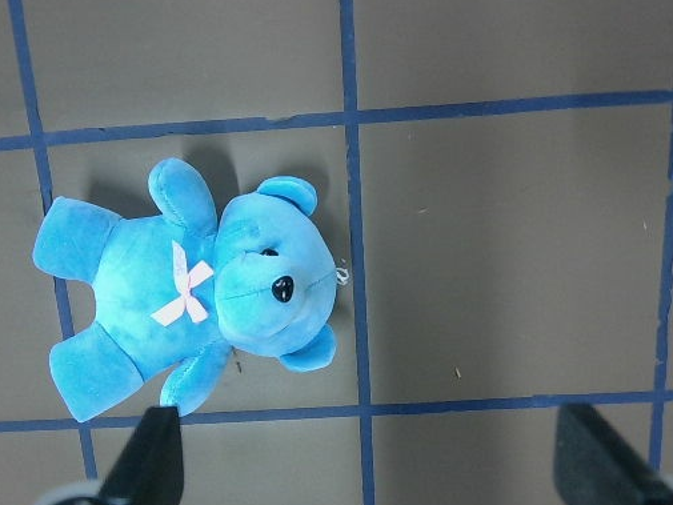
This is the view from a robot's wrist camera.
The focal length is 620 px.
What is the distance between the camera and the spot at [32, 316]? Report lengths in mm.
In this image, the depth of the spot at [32, 316] is roughly 494 millimeters.
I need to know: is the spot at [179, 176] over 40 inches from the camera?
nope
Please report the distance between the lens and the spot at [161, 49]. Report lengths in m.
From the lens, the spot at [161, 49] is about 0.451 meters away.
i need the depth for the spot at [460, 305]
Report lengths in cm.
The camera sees the spot at [460, 305] at a depth of 48.9 centimeters.
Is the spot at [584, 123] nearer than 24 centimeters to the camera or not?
nope
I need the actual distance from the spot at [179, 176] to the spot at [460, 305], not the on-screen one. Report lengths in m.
In the real scene, the spot at [179, 176] and the spot at [460, 305] are separated by 0.234 meters, point to point.
